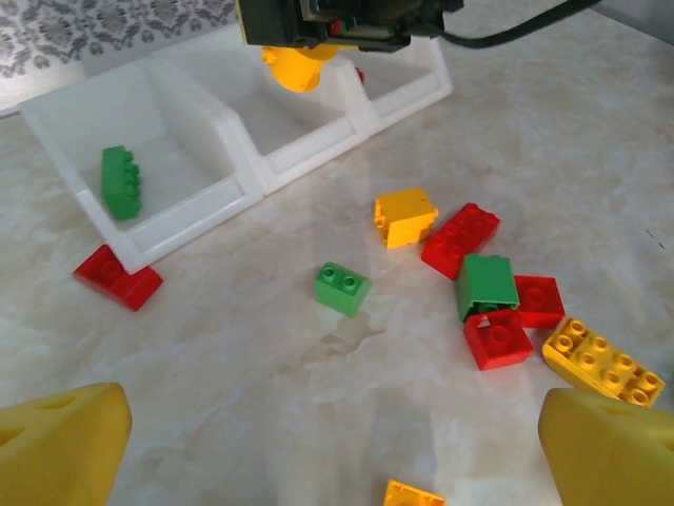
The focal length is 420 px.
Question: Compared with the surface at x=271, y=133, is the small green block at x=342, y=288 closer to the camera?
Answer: yes

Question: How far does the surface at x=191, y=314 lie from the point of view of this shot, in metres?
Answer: The depth is 0.308 m.

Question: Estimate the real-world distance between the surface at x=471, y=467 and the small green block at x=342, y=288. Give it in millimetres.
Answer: Estimated: 133 mm.

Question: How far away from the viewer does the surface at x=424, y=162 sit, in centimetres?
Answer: The surface at x=424, y=162 sits about 40.7 cm away.

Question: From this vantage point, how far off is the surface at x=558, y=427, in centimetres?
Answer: Approximately 8.7 cm.

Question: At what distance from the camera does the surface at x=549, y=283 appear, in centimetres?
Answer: Depth: 29.1 cm.

